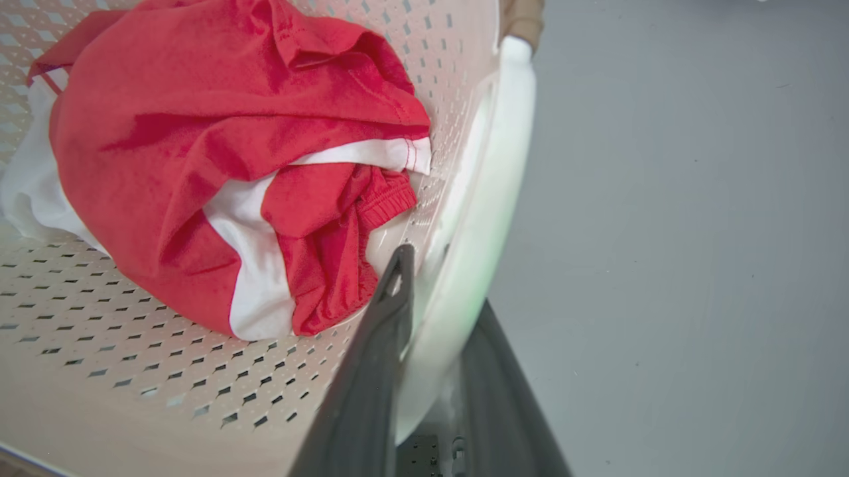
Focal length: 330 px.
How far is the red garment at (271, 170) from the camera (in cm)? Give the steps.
True size ~ 18.2 cm
Endpoints: (69, 80), (384, 221)
Size in pixels = sqrt((384 - 69)**2 + (221 - 80)**2) = 345 px
Distance from the camera = focal length * true size / size in pixels = 330 * 18.2 / 345 = 17.4 cm
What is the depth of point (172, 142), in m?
0.171
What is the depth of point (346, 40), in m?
0.194
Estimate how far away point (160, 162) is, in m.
0.171
